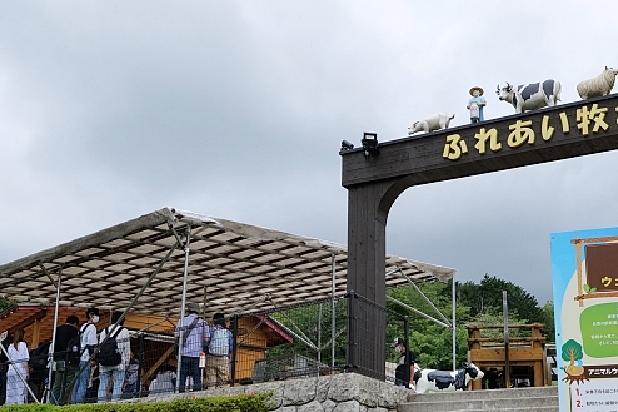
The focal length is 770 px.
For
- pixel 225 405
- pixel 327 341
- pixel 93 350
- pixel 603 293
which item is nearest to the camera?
pixel 603 293

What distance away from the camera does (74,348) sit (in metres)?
13.9

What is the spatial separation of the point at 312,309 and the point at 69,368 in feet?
16.2

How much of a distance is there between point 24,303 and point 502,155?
36.4 feet

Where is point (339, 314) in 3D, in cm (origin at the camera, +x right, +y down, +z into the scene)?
(45, 158, 1096)

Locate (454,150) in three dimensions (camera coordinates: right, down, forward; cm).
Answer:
(212, -79, 1111)

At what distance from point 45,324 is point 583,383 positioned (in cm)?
2242

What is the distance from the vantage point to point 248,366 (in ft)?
36.7

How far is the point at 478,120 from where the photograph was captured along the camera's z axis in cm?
1116

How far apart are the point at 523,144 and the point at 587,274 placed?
6.82 metres

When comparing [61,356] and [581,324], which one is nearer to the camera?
[581,324]

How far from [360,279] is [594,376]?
7.69 metres

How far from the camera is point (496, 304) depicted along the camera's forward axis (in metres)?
46.4

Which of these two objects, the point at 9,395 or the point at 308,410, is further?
the point at 9,395

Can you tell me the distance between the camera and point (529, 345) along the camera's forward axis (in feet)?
46.2

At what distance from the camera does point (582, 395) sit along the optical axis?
386cm

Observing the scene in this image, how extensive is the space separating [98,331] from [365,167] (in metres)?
6.34

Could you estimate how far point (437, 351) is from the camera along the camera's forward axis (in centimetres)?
3208

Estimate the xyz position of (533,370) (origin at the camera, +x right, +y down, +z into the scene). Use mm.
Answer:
(4211, 3074, 14052)

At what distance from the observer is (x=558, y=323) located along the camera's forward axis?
13.3 ft

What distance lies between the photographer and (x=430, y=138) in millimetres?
11406

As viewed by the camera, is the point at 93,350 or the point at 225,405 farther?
the point at 93,350

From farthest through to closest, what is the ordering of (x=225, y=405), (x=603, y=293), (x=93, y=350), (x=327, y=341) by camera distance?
(x=93, y=350) → (x=327, y=341) → (x=225, y=405) → (x=603, y=293)
